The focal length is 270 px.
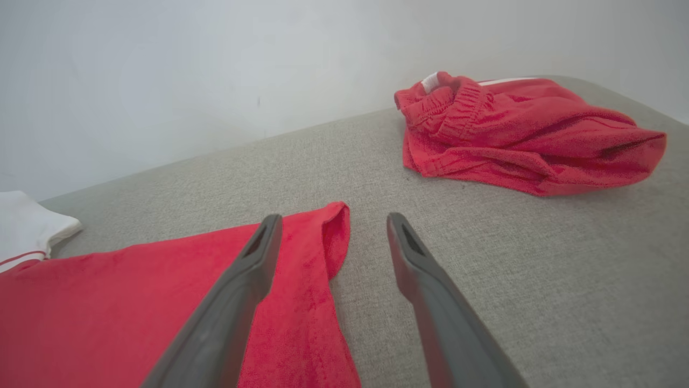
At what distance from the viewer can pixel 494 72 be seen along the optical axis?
446 millimetres

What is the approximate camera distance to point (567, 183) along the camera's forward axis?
15.3cm

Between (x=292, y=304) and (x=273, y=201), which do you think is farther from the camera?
(x=273, y=201)

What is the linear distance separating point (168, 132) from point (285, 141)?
318 millimetres

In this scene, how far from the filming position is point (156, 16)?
0.354 meters

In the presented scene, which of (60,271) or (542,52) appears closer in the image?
(60,271)

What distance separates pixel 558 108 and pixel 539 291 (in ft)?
0.355

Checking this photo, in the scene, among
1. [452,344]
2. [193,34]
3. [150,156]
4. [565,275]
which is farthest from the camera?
[150,156]

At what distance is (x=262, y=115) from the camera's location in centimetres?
46.2

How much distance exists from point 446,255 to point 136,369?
174mm

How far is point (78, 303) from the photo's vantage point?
0.163 m

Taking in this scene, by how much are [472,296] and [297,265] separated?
9.4 centimetres

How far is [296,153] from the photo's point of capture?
0.253m

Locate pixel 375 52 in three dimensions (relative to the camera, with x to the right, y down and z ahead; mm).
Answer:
(50, -221, 413)

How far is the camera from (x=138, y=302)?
15.7 cm

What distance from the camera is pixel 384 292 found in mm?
142

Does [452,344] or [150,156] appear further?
[150,156]

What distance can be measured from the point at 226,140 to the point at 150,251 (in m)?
0.340

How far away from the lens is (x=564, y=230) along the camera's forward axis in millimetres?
148

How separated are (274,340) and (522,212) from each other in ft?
0.525

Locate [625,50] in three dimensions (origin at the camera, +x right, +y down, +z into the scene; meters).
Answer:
(0.489, -0.248, 0.427)

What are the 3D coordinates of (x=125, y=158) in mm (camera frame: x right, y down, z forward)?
(-412, -65, 488)

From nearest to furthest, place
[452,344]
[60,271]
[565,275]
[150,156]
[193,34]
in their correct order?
[452,344]
[565,275]
[60,271]
[193,34]
[150,156]
